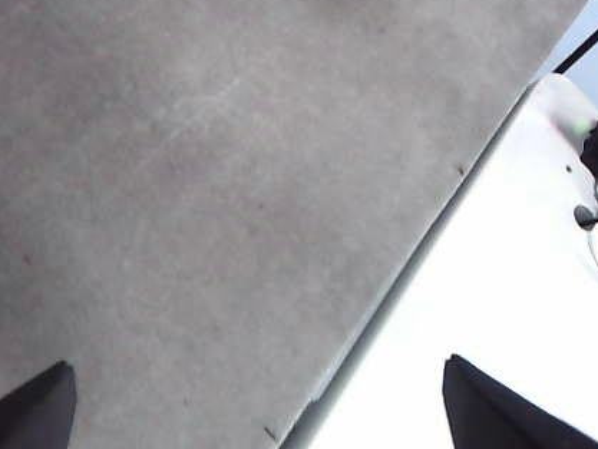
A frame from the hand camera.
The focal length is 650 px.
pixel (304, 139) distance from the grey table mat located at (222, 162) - 5.7 cm.
